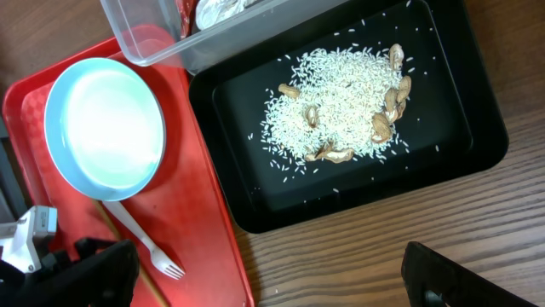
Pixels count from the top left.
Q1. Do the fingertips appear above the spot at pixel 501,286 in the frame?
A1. yes

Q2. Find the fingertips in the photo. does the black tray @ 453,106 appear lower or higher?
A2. higher

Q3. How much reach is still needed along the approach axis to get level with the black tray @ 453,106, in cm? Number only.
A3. 19.8

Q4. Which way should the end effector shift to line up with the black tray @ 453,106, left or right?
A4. right

